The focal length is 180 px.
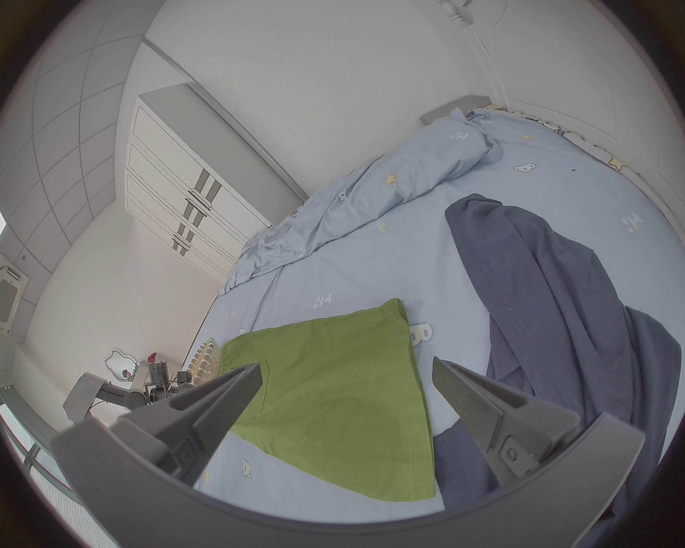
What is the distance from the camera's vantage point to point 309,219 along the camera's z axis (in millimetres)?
672

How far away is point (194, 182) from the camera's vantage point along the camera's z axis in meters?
1.073

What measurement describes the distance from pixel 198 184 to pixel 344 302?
4.863ft

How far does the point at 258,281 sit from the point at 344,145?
1.170 metres

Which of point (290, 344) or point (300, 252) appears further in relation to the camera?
point (300, 252)

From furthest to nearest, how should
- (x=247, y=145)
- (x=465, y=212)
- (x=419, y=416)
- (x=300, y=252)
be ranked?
(x=247, y=145), (x=300, y=252), (x=465, y=212), (x=419, y=416)

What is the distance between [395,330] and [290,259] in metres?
0.526

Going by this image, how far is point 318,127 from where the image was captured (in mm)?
1147

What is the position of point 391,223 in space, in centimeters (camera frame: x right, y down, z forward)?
(12.3, -12.6, 43.9)

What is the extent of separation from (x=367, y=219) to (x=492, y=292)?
1.232 ft

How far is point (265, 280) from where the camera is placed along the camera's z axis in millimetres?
744

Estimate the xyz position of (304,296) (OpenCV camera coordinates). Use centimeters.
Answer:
(-9.8, 5.8, 48.0)

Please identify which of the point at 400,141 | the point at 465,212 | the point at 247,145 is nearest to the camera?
the point at 465,212

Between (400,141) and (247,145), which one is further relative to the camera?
(247,145)

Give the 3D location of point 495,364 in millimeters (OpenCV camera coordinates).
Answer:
(168, 98, 154)

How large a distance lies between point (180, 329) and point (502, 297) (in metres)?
3.457

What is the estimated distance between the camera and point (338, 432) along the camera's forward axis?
188 millimetres

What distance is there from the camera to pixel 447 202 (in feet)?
1.153

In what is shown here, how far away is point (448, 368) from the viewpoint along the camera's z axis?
7.3cm

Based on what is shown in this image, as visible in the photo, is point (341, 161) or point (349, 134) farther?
point (341, 161)

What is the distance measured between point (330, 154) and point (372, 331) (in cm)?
146.9

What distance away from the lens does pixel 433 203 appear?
14.94 inches

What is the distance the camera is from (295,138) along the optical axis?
1231 millimetres
